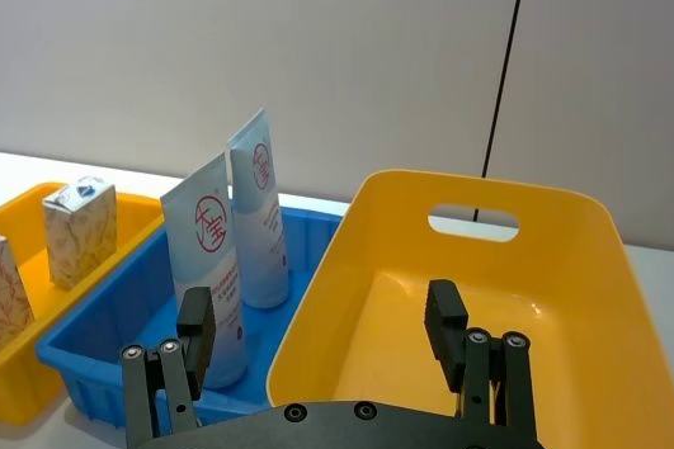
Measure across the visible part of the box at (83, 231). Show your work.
True size ≈ 6.4 cm
Edge pixels: (46, 234), (115, 230)
Size in the image = √((115 - 46)² + (234 - 230)²) = 69 px
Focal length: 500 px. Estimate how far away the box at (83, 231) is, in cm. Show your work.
Distance from the camera = focal length · true size / size in the image = 500 · 6.4 / 69 = 46.4 cm
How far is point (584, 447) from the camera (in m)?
0.329
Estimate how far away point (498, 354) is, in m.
0.152
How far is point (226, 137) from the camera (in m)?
0.665
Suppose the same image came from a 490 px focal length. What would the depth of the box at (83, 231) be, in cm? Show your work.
Distance from the camera = focal length · true size / size in the image = 490 · 6.4 / 69 = 45.4 cm
